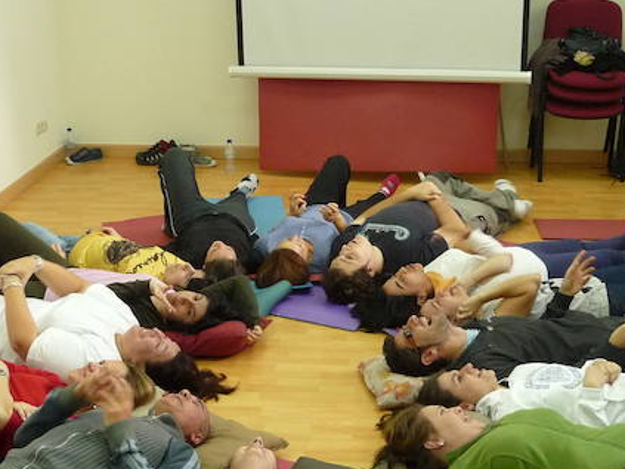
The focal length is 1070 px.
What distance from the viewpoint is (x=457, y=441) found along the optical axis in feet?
9.21

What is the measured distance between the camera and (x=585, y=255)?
3.94 m

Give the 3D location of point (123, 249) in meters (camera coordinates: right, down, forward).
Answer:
(-0.79, 0.06, 4.48)

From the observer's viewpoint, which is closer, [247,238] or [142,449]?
[142,449]

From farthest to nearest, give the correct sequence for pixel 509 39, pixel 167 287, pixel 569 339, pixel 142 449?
pixel 509 39, pixel 167 287, pixel 569 339, pixel 142 449

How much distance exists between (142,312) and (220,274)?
1.82ft

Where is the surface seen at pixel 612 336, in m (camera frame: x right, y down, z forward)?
(0.91, 0.31, 3.24)

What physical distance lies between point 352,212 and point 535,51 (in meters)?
1.80

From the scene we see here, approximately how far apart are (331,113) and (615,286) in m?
2.77

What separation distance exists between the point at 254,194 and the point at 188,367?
2.58m

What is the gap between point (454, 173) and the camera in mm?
6313

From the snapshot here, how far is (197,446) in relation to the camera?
3.07m

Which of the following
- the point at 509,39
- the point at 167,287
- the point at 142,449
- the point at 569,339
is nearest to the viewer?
the point at 142,449

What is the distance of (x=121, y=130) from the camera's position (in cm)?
691

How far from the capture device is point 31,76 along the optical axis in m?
6.38

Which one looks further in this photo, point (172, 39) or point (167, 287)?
point (172, 39)

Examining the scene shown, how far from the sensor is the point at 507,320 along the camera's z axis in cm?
354

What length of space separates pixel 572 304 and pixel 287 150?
2.93m

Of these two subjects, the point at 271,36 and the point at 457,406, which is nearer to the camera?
the point at 457,406

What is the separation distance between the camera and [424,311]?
3.58 metres

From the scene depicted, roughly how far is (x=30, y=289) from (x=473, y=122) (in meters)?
3.18

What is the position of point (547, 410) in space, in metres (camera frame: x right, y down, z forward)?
(0.61, 0.45, 2.73)

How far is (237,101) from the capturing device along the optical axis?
6.76m
